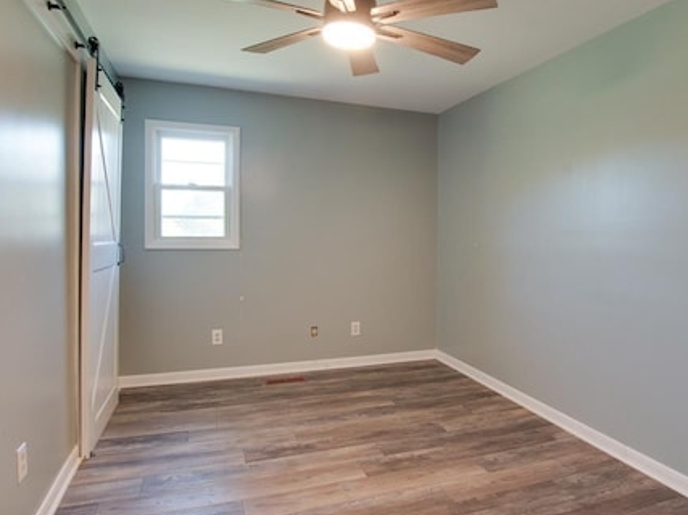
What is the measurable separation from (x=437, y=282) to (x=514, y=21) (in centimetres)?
272

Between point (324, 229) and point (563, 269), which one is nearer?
point (563, 269)

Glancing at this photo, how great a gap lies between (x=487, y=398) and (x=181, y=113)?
347cm

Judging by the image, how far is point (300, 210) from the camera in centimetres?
425

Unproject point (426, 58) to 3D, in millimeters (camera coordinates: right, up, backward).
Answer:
(594, 1418, -3078)

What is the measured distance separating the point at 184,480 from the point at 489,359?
8.03 ft

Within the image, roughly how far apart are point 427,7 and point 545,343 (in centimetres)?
241

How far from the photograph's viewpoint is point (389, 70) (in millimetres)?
3351

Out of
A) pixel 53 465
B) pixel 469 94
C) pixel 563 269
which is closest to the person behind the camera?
pixel 53 465

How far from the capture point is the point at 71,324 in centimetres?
254

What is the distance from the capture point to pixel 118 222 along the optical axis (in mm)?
3514

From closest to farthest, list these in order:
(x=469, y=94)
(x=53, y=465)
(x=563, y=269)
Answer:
(x=53, y=465), (x=563, y=269), (x=469, y=94)

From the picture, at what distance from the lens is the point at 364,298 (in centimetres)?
445

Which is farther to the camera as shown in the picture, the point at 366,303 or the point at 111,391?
the point at 366,303

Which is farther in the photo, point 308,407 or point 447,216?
point 447,216

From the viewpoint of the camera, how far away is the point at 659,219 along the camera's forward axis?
2231 millimetres

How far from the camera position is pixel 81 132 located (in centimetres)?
264

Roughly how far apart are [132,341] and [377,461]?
7.81 feet

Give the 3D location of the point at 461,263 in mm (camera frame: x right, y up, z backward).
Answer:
(1146, -53, -4201)

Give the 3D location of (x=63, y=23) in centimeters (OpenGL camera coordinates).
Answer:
(-131, 111, -223)

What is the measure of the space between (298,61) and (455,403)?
2.82 m

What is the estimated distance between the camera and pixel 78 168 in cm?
258

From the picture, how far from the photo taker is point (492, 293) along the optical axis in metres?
3.72
